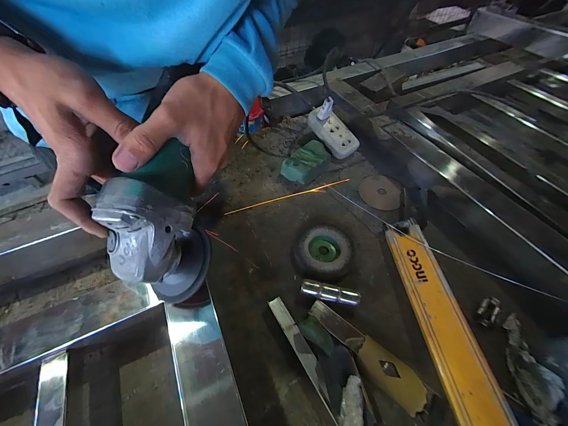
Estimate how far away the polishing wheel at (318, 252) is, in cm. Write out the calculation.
Endpoints: (291, 251), (353, 251)
Real size ≈ 9.6 cm
Size in the image = 353 − 291 = 62 px
Focal length ≈ 240 px
Distance from the camera = focal length × real size / size in the image = 240 × 9.6 / 62 = 37.2 cm
